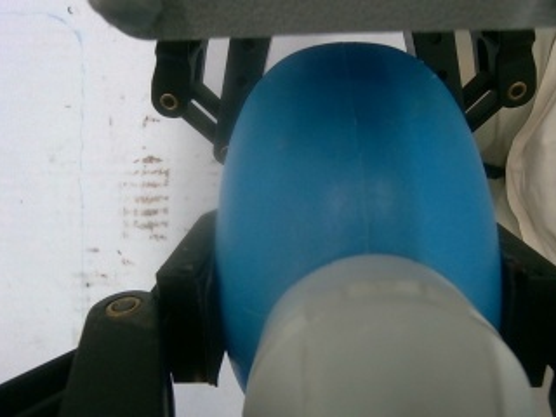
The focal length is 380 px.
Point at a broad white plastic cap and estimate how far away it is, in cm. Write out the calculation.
Location: (381, 348)
Edge pixels: (263, 336), (497, 336)
Size in pixels = 497 − 263 = 234 px
Actual size ≈ 3.5 cm
Depth = focal length × actual size ÷ size in pixels = 380 × 3.5 ÷ 234 = 5.7 cm
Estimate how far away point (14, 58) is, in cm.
31.5
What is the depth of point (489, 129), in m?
0.445
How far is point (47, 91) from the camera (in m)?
0.316
